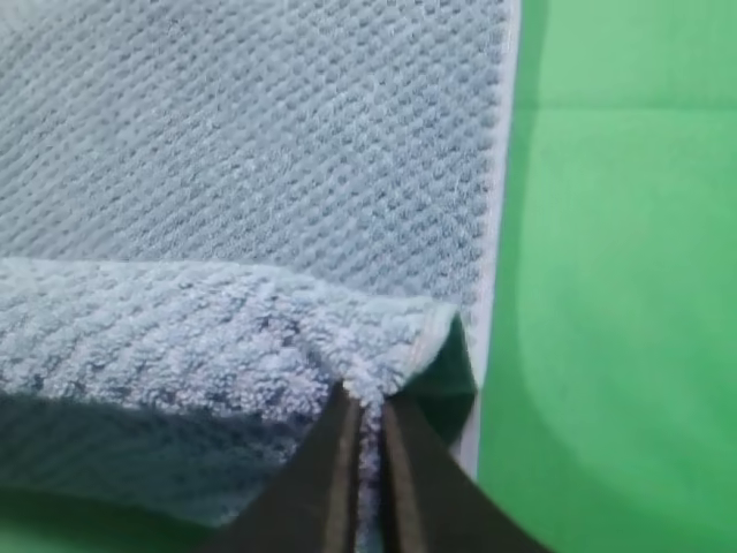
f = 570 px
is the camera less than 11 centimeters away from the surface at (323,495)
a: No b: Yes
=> b
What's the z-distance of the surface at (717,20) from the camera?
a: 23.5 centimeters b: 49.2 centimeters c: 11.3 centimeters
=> a
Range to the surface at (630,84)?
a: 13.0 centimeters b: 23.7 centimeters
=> b
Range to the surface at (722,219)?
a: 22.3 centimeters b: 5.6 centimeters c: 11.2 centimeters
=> a
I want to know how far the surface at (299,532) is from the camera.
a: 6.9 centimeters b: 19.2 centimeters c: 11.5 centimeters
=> a
